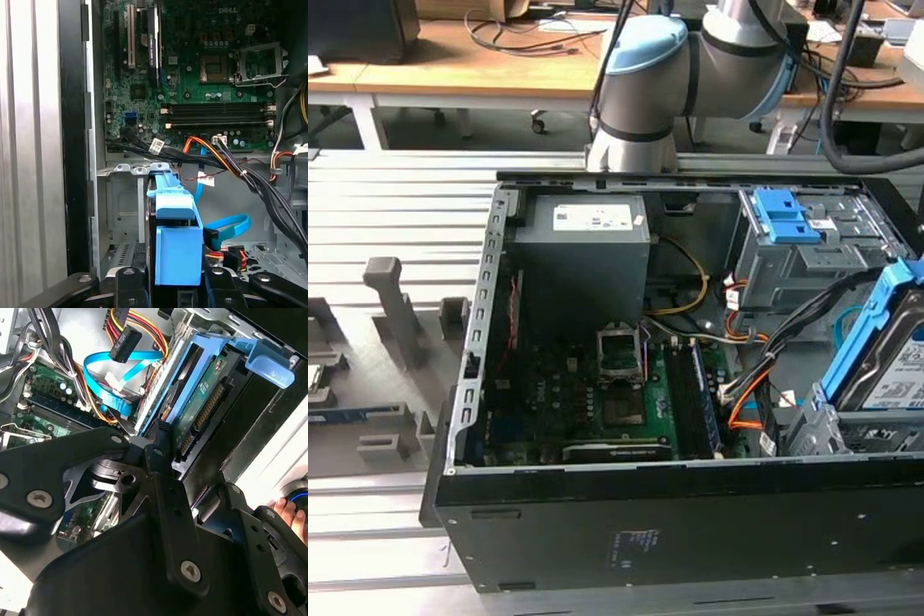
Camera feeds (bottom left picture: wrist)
0.8 m: is the blue-lit button at (303,500) farther than that from the camera? -> no
What's the distance to the surface at (155,570) from the camera position in meters? Leave out the unit. -> 0.067
What's the distance between the surface at (155,570) and the blue-lit button at (303,500) in meters? Leave out the unit. -> 0.442
Please compare the surface at (75,323) and the surface at (208,482) and say which is nearer to the camera. -> surface at (208,482)
Would you say the surface at (300,334) sits under 0.36 m away from the camera? -> yes
Quick check: how far is the surface at (300,334) from the surface at (208,482) in meters? Leave out the unit. -> 0.129
